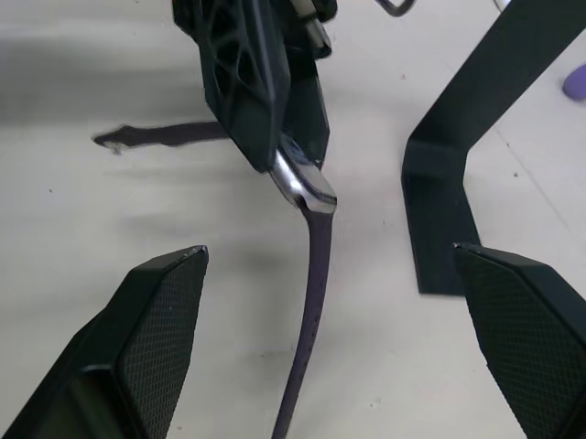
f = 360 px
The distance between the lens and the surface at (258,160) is 0.107 m.
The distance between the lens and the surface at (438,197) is 0.282 m.
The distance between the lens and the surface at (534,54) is 0.218 m.
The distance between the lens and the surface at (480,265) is 0.089 m.
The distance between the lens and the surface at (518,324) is 0.074 m.
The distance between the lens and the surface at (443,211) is 0.277 m.
